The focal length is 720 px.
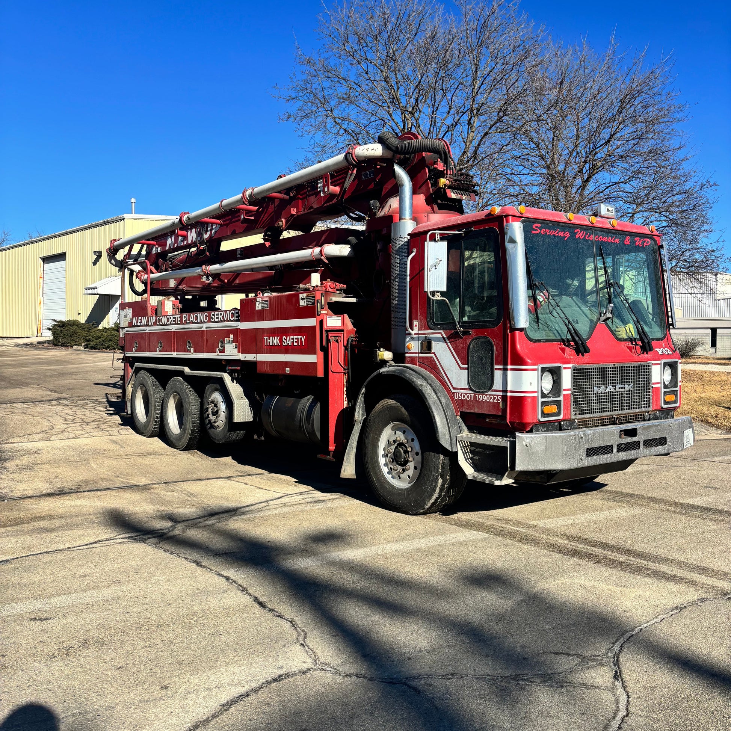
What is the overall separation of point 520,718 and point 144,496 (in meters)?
5.69

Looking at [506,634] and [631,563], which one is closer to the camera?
[506,634]

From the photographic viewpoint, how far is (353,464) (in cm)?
741

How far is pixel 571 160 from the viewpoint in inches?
758

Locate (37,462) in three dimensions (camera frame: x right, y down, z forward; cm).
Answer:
(-444, 132, 977)

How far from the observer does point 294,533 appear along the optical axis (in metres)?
6.30

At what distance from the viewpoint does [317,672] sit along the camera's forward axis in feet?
11.8

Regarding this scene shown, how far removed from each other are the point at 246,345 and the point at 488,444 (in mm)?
4177

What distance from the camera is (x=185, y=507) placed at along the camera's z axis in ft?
24.3

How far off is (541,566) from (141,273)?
10.4 meters

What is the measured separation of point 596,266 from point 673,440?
180cm

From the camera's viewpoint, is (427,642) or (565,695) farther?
(427,642)

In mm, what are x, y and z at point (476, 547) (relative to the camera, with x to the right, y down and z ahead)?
(888, 1458, 5785)

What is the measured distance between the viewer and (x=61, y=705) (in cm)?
331

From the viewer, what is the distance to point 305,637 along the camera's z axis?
13.2ft

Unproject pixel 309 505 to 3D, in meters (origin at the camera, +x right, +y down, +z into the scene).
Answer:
(-0.57, 1.43, 7.38)

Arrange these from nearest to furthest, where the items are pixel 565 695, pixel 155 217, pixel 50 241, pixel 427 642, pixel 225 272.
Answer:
pixel 565 695 < pixel 427 642 < pixel 225 272 < pixel 155 217 < pixel 50 241

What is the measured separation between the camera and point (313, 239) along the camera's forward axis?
30.1 feet

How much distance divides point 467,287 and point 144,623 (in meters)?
3.82

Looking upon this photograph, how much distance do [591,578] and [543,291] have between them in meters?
2.41

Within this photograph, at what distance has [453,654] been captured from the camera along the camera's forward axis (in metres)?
3.83

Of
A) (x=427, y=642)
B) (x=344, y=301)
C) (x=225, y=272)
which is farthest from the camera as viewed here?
(x=225, y=272)

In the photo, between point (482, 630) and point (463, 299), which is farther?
point (463, 299)
